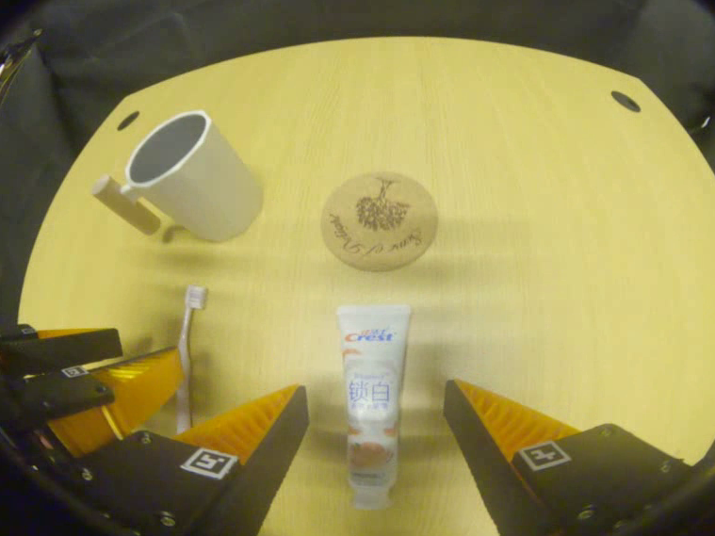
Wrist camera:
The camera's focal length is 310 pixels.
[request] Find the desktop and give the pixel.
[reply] (569, 266)
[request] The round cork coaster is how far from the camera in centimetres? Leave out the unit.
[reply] 22.8
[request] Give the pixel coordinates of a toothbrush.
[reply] (186, 350)
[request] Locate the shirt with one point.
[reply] not in frame
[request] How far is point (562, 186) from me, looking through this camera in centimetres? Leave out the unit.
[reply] 21.9
